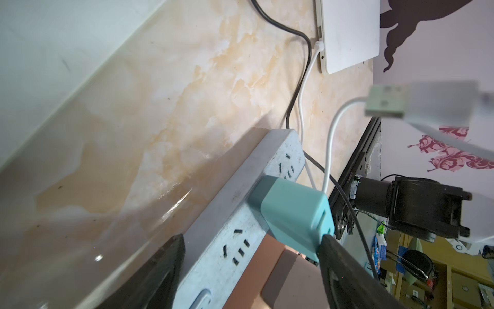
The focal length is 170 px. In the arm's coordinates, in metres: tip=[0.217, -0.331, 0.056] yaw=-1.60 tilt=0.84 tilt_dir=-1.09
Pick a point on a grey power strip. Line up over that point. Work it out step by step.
Grey power strip: pixel (234, 214)
Spot straight below the gripper: (226, 233)
Error right in the image ≈ 0.007 m
Error up in the image ≈ 0.009 m
Image right, in the arm's axes = (cos(yaw), sin(yaw)) = (cos(-1.60), sin(-1.60)) = (-0.029, -1.000)
Image up, in the arm's axes = (-sin(yaw), cos(yaw)) = (1.000, -0.029)
Move = error right × image right + error up × image up = 0.007 × (-0.029, -1.000) + 0.009 × (1.000, -0.029) = (0.009, -0.007) m
Target = tip + move = (0.217, -0.331) + (0.009, -0.007) = (0.226, -0.338) m
Distance to move = √(0.009² + (-0.007)²) = 0.011 m
Already lined up (within 0.02 m)? 0.011 < 0.02, so yes
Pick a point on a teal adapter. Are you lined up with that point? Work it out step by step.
Teal adapter: pixel (291, 214)
Spot straight below the gripper: (226, 233)
Error right in the image ≈ 0.024 m
Error up in the image ≈ 0.015 m
Image right, in the arm's axes = (cos(yaw), sin(yaw)) = (cos(-1.60), sin(-1.60)) = (-0.029, -1.000)
Image up, in the arm's axes = (-sin(yaw), cos(yaw)) = (1.000, -0.029)
Move = error right × image right + error up × image up = 0.024 × (-0.029, -1.000) + 0.015 × (1.000, -0.029) = (0.014, -0.024) m
Target = tip + move = (0.217, -0.331) + (0.014, -0.024) = (0.231, -0.355) m
Distance to move = √(0.014² + (-0.024)²) = 0.028 m
Lined up (within 0.02 m)? 0.028 ≥ 0.02, so no
